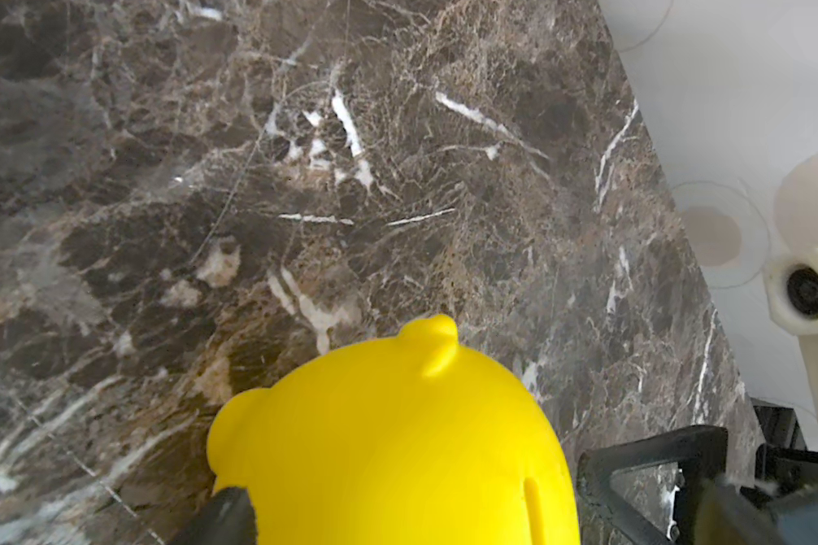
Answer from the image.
What's the sideways correction so the jaws line up with the yellow pig @ 417,507?
Should be 1.2 cm left.
What's the remaining forward stroke to the yellow pig @ 417,507?
About 1.7 cm.
